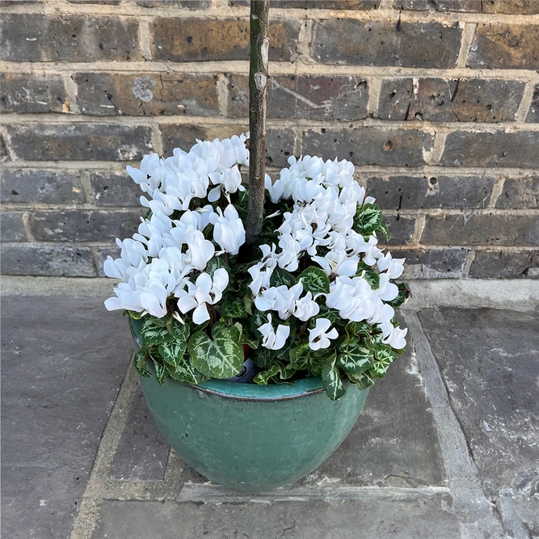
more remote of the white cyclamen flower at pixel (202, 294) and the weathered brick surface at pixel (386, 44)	the weathered brick surface
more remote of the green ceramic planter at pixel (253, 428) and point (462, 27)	point (462, 27)
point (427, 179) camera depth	128.4 cm
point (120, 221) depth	132.9 cm
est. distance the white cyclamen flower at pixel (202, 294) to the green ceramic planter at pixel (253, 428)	17.2 cm
